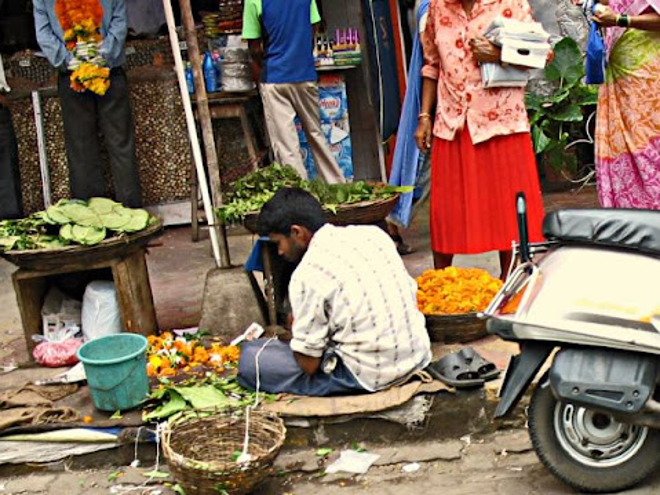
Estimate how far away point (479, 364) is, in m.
5.543
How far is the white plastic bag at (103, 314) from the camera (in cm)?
648.4
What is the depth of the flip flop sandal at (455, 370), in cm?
550.0
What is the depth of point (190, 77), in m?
9.188
